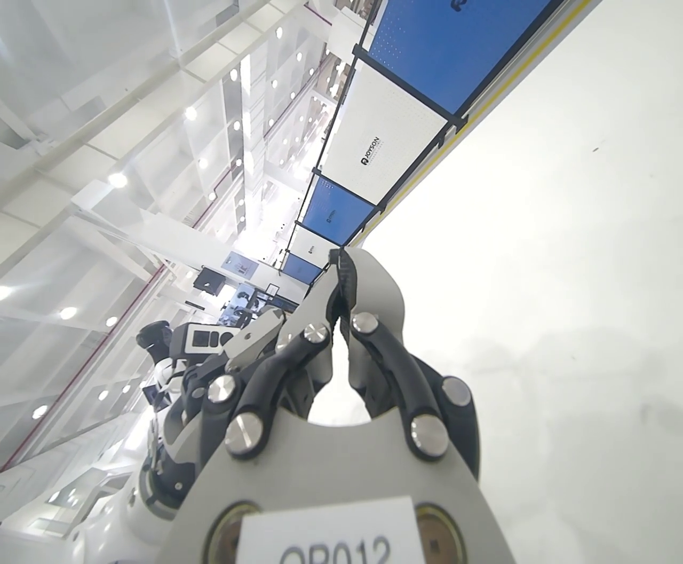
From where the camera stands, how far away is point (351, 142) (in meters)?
2.563

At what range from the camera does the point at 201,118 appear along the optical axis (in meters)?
5.299

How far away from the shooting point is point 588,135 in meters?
0.190

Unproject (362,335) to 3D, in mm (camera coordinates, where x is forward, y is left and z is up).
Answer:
(83, -6, -23)

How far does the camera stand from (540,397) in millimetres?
139

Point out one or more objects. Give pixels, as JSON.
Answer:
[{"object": "zip tie", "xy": [336, 255]}]

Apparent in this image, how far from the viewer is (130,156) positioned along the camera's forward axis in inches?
165.75

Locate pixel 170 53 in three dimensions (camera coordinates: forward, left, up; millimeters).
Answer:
(4575, 3408, 4141)

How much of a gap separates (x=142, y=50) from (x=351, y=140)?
4.756 metres

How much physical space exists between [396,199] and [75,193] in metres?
5.188

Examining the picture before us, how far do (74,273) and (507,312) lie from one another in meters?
6.738

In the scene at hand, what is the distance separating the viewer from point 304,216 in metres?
3.780

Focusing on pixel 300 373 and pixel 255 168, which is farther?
pixel 255 168

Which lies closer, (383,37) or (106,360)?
(383,37)

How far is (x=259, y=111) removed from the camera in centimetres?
605.6

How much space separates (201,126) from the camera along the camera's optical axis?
5.413 m

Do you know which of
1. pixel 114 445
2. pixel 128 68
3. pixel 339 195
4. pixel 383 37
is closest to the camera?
pixel 383 37

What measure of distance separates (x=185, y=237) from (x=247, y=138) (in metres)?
3.028
